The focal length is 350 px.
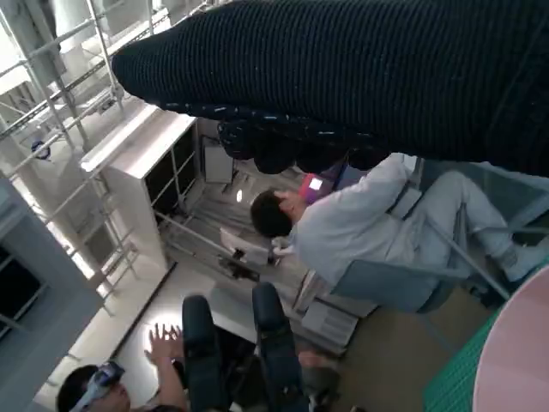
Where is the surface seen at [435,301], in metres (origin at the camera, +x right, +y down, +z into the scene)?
(0.646, 0.387, 1.372)

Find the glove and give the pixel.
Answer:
(360, 77)

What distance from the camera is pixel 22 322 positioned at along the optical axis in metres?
2.84

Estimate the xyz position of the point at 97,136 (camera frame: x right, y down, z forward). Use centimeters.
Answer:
(-134.9, -52.6, 263.2)

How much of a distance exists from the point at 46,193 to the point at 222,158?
8.103 feet

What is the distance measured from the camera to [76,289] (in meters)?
2.92

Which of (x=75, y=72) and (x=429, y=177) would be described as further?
(x=75, y=72)

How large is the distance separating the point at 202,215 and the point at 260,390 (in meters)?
2.89

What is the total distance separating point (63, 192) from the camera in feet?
8.54

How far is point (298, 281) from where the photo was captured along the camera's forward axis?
4.34 m

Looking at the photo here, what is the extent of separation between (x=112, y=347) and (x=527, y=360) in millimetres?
4327

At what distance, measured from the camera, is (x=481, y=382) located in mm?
298

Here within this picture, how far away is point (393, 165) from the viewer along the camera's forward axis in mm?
1347

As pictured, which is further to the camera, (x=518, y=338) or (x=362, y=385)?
(x=362, y=385)

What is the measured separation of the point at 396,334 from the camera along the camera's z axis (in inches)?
112.20

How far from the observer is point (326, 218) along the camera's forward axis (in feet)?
4.50

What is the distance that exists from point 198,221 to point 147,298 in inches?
48.98

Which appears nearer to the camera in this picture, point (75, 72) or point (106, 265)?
point (75, 72)
